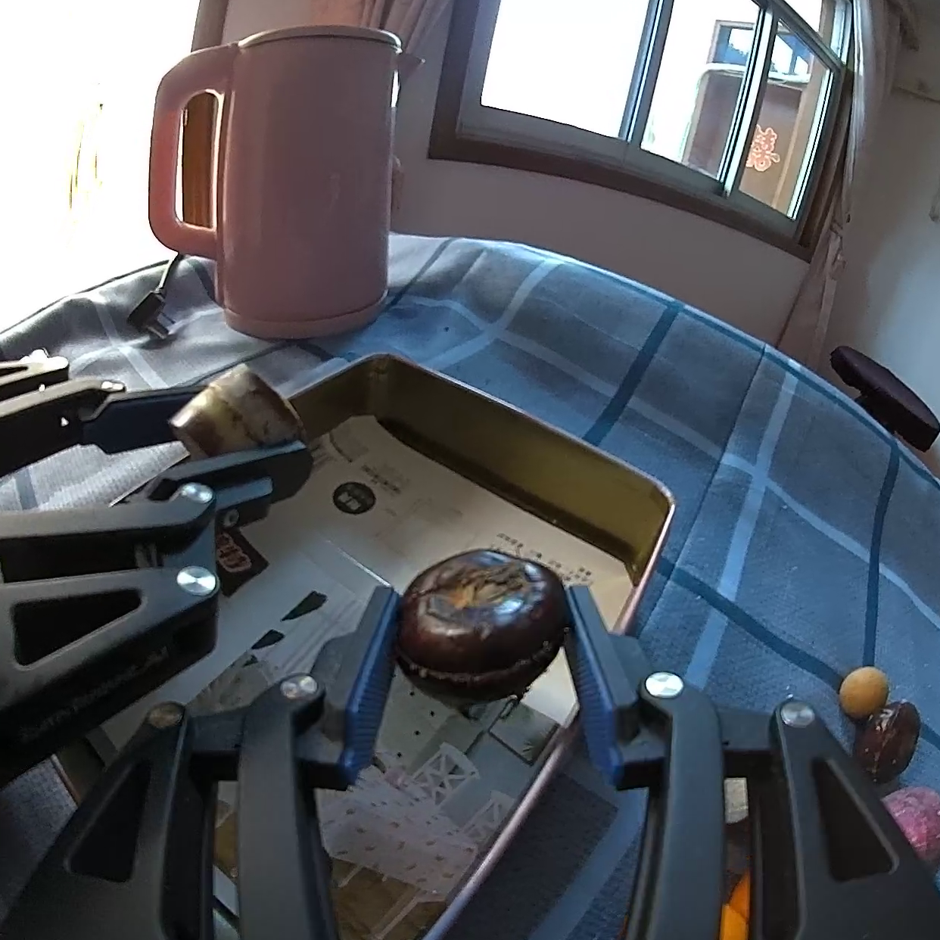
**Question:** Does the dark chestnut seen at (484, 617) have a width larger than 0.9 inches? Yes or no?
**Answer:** yes

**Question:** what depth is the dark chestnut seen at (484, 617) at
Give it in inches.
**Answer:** approx. 4 inches

